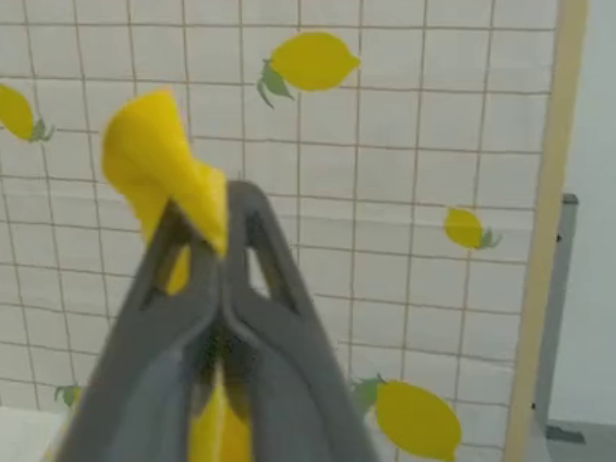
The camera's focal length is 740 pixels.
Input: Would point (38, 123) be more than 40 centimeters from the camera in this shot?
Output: Yes.
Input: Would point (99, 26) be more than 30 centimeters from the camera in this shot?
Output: Yes.
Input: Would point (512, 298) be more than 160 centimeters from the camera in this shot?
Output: No.
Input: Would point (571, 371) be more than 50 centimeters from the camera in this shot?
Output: Yes.
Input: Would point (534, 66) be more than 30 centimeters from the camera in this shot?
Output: Yes.
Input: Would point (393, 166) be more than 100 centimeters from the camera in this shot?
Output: No.
